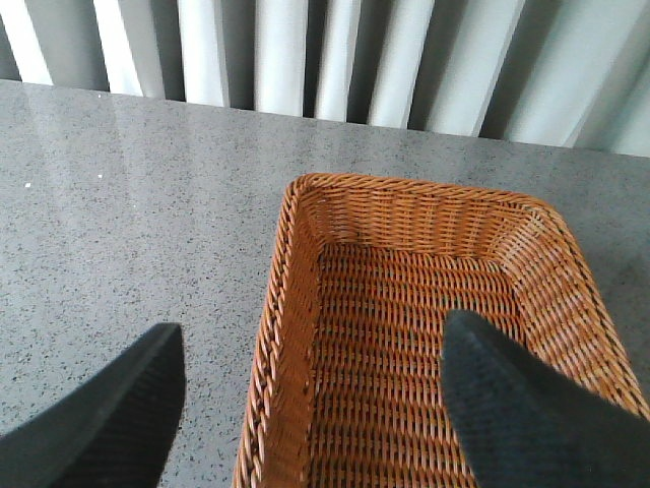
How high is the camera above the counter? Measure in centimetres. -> About 34 centimetres
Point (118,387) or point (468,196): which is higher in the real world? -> Point (118,387)
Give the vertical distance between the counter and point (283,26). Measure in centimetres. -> About 11 centimetres
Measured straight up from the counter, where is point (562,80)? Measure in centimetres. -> About 9 centimetres
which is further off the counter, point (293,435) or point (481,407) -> Point (481,407)
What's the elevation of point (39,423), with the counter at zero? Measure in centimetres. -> About 26 centimetres
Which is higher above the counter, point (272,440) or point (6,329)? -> Point (272,440)
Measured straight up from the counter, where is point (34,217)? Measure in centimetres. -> About 0 centimetres
